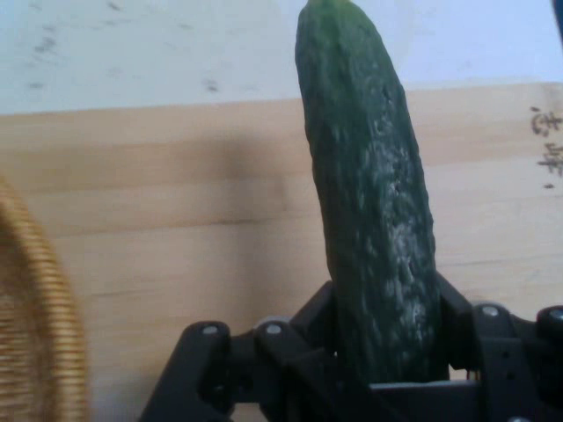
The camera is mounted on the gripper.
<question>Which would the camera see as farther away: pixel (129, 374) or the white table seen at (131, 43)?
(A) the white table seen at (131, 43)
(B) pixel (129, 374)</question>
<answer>A</answer>
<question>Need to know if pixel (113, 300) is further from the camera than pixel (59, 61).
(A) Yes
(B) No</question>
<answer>B</answer>
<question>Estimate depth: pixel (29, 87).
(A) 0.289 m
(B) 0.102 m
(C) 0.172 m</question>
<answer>A</answer>
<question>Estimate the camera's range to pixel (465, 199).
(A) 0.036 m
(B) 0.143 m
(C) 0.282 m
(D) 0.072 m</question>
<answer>C</answer>
